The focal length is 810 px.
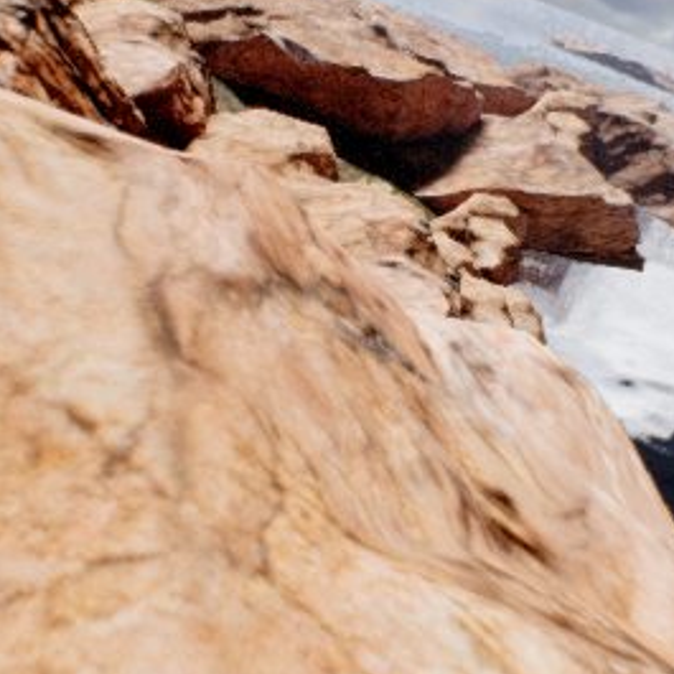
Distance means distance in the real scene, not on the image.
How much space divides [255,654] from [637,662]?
3.65 meters

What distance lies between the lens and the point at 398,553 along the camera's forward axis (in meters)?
6.98

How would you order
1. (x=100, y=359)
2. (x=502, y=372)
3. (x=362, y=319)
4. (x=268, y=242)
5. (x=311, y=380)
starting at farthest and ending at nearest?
(x=502, y=372), (x=362, y=319), (x=268, y=242), (x=311, y=380), (x=100, y=359)

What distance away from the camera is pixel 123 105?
163ft

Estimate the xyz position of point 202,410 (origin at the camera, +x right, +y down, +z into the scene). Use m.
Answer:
(-1.07, 0.54, 6.48)

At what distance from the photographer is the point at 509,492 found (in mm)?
10103

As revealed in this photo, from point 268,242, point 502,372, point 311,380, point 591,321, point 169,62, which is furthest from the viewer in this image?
point 591,321

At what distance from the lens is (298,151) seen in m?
60.9

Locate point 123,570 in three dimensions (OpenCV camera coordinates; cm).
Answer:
(-129, 137, 506)

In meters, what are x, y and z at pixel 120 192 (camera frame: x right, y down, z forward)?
(-2.08, -1.42, 7.63)

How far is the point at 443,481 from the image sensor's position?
28.8 feet

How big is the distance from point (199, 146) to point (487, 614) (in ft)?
169

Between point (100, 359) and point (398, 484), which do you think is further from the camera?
point (398, 484)

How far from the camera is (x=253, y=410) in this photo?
270 inches

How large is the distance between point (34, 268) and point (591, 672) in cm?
527

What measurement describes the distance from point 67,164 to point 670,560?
953 centimetres

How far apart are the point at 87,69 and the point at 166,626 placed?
46990mm

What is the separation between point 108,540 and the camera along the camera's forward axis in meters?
5.16

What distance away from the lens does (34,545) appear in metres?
4.81

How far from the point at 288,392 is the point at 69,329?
7.02 ft

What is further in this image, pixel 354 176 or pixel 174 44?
pixel 354 176

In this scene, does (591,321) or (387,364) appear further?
(591,321)

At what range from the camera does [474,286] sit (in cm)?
6242
